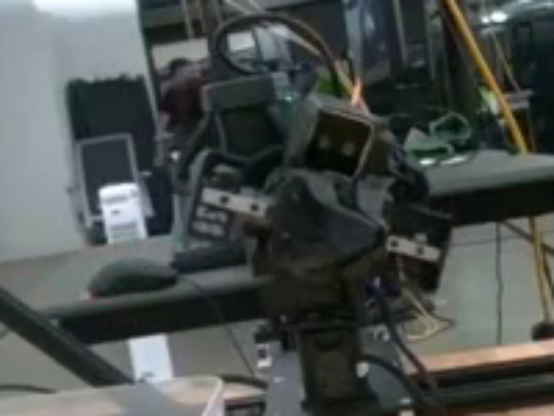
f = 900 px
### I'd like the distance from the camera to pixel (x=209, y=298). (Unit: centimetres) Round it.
114

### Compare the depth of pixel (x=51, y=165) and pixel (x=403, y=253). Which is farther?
pixel (x=51, y=165)

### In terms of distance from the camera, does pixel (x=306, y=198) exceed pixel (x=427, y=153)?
no

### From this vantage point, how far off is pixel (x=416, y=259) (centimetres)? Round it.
62

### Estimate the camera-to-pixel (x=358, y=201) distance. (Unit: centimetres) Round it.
61

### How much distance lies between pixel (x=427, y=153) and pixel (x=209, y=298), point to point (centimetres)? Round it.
66

